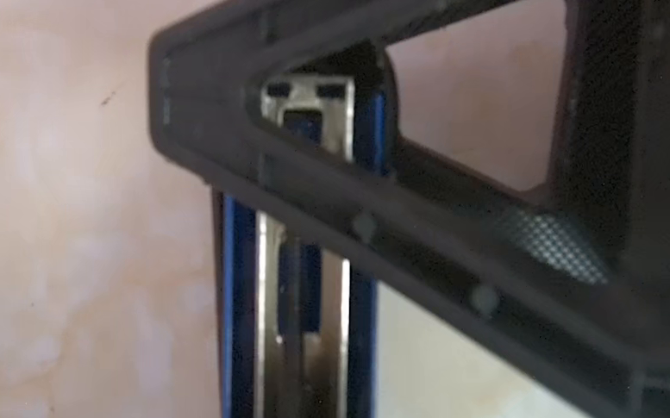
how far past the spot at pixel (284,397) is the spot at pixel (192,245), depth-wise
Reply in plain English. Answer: Relative to the spot at pixel (284,397), the spot at pixel (192,245) is further back by 39 mm.
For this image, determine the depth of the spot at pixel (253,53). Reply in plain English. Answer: The spot at pixel (253,53) has a depth from the camera of 71 mm.
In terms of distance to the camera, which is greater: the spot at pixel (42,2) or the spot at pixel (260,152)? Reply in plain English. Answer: Between the spot at pixel (42,2) and the spot at pixel (260,152), the one lying at greater depth is the spot at pixel (42,2).
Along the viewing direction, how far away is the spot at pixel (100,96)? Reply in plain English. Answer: The camera is separated from the spot at pixel (100,96) by 124 mm.
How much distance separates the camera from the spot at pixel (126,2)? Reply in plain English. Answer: The depth of the spot at pixel (126,2) is 128 mm.
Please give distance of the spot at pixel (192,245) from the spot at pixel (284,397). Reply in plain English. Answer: The spot at pixel (284,397) lies at a distance from the spot at pixel (192,245) of about 49 mm.
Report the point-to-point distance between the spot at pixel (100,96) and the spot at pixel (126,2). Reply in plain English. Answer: The direct distance between the spot at pixel (100,96) and the spot at pixel (126,2) works out to 21 mm.
